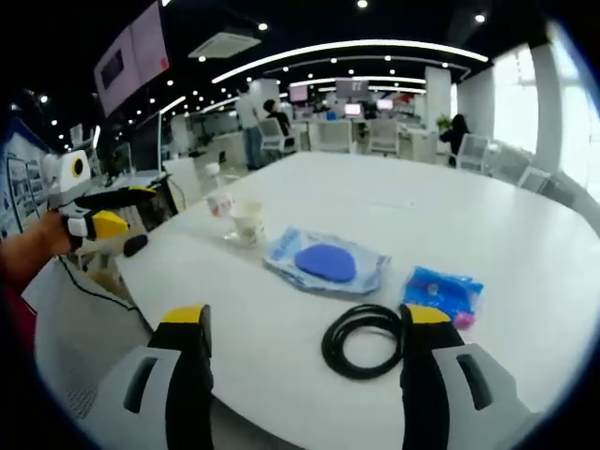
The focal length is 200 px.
Between the spot at pixel (153, 303) and the packet at (442, 291), what's closest to the camera?
packet at (442, 291)
Between the spot at pixel (396, 108) and the spot at pixel (145, 292), what's closest to the camera?
spot at pixel (145, 292)
Between the spot at pixel (330, 137) and the spot at pixel (285, 250), what's closest to the camera?
spot at pixel (285, 250)
distance the packet at (442, 291) and the spot at pixel (330, 137)
Measure in inches. Just the number.
118.4
